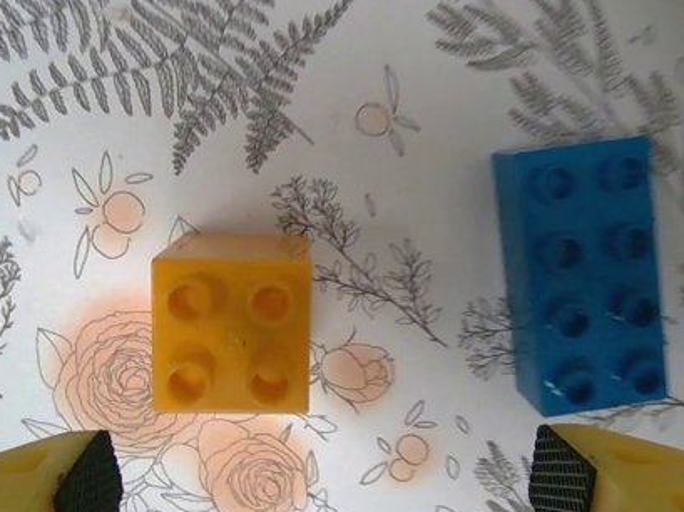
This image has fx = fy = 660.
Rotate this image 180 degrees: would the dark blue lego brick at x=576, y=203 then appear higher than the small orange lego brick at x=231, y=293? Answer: no
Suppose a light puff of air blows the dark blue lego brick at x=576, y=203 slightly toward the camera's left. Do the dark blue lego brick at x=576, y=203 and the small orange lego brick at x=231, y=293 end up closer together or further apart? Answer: closer together
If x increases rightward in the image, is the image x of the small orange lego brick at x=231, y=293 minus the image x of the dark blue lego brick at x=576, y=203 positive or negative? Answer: negative
